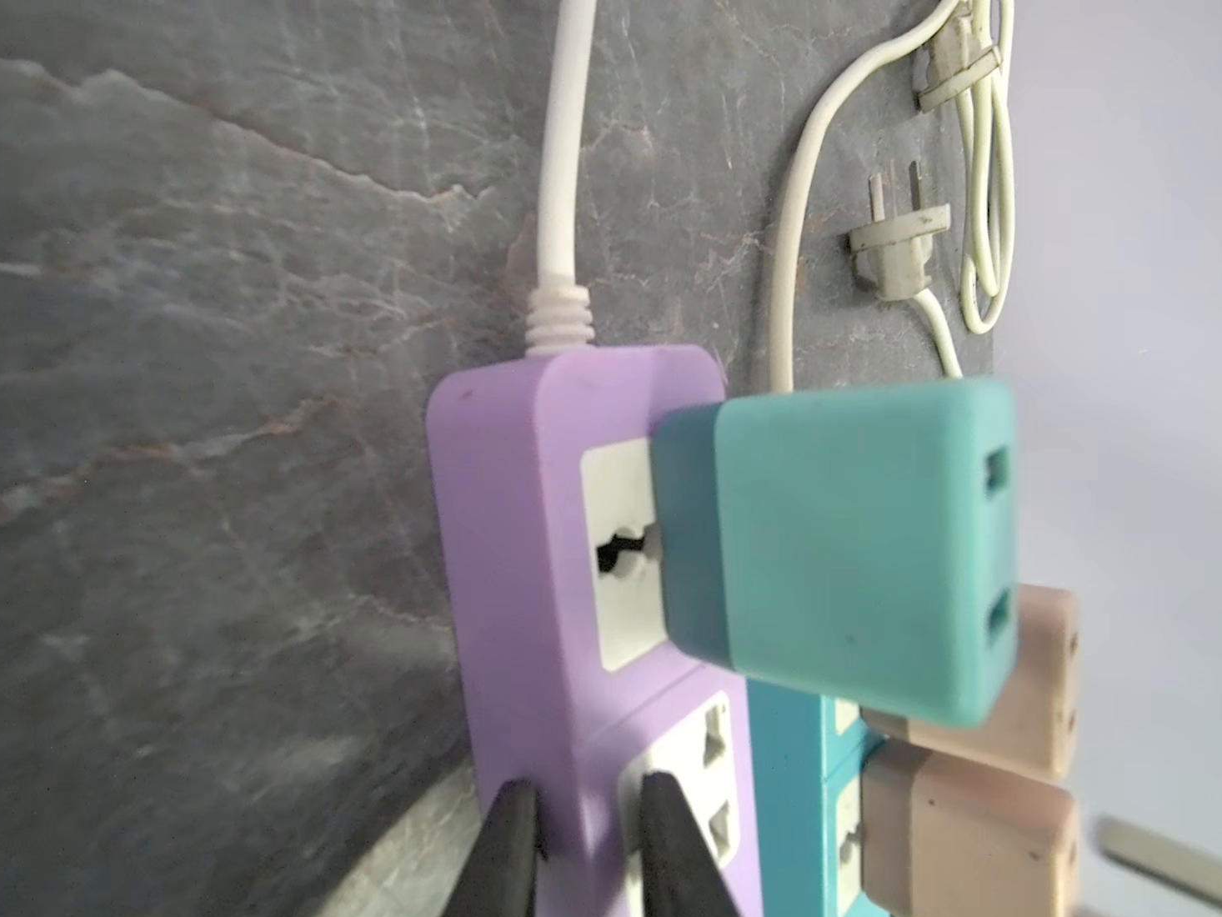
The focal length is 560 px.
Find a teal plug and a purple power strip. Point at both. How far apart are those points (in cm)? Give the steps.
Teal plug: at (833, 502), depth ≈ 7.3 cm
Purple power strip: at (567, 720), depth ≈ 8.5 cm
Gap in the image plane ≈ 4.7 cm
Depth gap = 8.5 - 7.3 = 1.2 cm
Straight-line distance = √(gap in the image plane² + depth gap²) = √(4.7² + 1.2²) = 4.9 cm
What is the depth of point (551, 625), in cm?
8.3
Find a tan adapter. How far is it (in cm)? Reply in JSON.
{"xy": [1023, 741], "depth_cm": 13.4}
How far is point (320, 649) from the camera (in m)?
0.089
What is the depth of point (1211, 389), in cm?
37.0
